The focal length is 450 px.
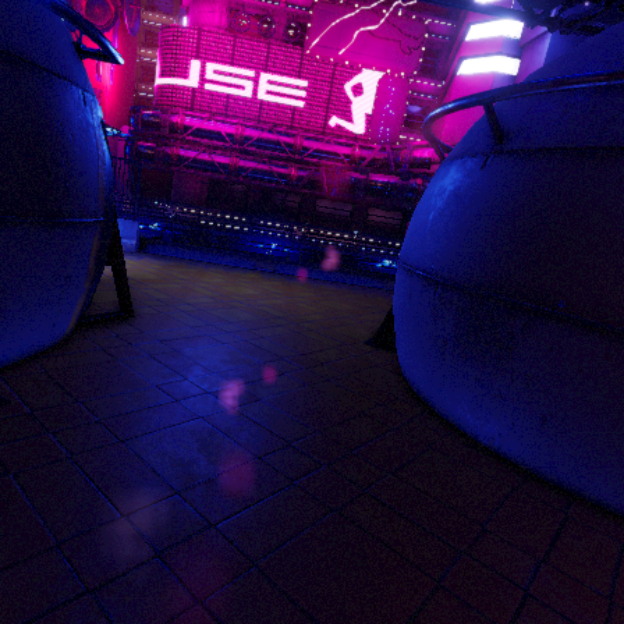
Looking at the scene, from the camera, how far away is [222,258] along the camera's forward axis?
55.7 ft

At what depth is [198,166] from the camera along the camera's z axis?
37584 mm

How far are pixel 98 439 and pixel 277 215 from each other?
39.6 m

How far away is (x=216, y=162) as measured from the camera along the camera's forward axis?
37.4 metres

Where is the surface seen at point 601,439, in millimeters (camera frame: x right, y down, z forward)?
(2565, 1140, 4114)

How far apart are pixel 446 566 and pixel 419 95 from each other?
43522mm

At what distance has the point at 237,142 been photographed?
37.9 m

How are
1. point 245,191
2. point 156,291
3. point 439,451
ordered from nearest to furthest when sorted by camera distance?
point 439,451 < point 156,291 < point 245,191

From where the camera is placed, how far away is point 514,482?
453cm

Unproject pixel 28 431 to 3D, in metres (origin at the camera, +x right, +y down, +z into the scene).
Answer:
(-2.51, 1.05, 3.79)

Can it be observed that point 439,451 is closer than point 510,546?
No

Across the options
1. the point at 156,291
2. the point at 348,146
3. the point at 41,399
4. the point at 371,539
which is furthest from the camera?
the point at 348,146

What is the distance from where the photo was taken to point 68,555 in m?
2.65

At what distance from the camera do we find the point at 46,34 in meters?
4.71

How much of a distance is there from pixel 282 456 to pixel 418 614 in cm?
178

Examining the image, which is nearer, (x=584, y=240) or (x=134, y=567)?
(x=134, y=567)

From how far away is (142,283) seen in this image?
397 inches

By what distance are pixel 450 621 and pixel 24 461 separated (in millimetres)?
3266

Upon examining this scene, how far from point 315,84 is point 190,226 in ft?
60.2

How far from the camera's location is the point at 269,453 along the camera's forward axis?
4.19 metres

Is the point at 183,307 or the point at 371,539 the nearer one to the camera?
the point at 371,539

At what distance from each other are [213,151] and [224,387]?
116 feet

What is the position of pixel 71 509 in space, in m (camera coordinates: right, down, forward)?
(-1.69, 1.38, 3.01)
